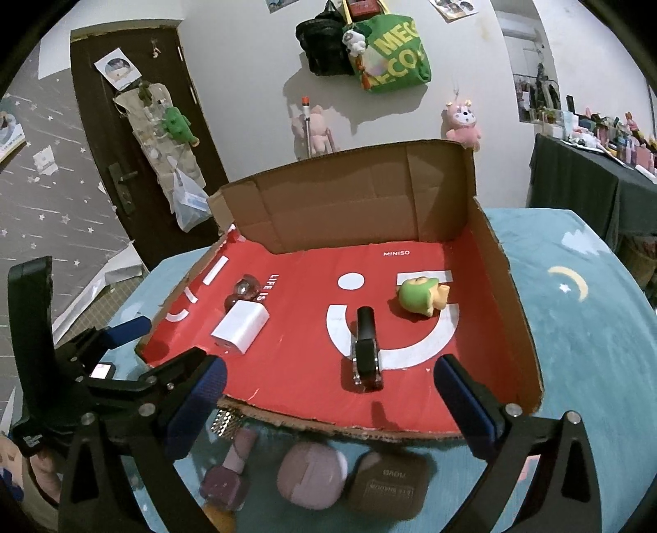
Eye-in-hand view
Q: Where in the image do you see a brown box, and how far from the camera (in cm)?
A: (388, 480), 12.0 centimeters
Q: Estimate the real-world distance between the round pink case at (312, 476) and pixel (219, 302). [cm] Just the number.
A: 25.8
